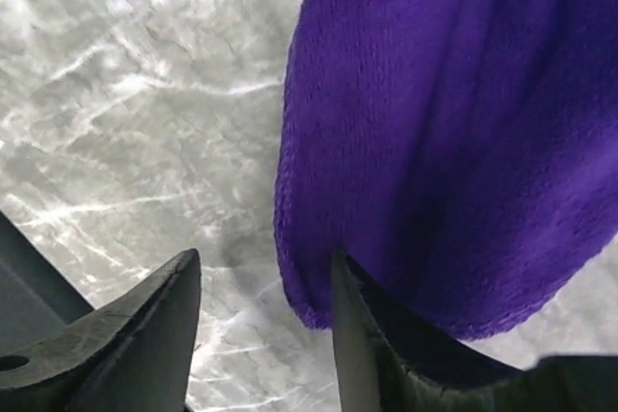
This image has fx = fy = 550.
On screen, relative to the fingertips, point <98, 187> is higher.
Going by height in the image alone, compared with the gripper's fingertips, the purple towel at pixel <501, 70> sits higher.
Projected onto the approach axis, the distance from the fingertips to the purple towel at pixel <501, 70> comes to 21 mm.
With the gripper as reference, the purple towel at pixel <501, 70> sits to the right.
